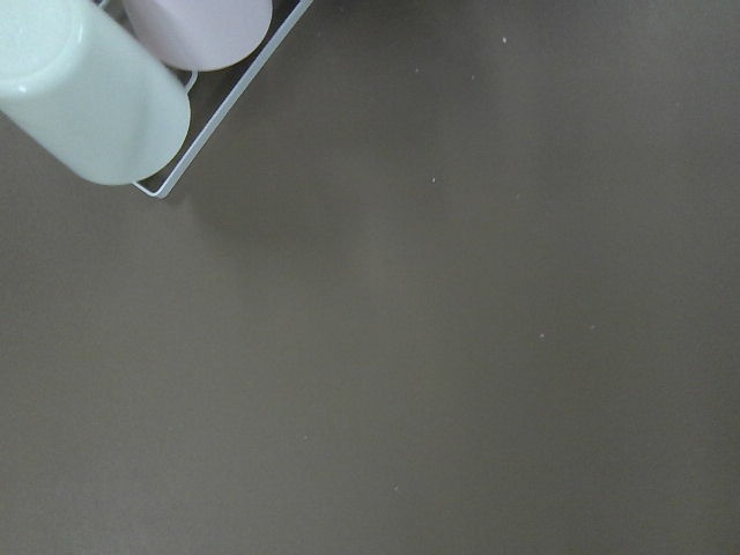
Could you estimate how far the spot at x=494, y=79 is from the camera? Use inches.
15
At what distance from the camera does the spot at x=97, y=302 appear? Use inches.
15
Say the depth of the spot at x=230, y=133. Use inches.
15
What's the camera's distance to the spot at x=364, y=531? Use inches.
15
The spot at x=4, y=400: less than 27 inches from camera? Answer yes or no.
yes
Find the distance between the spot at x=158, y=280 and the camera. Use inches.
15
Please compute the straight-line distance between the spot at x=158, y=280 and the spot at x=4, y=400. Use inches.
5
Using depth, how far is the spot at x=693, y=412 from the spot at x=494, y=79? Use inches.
11
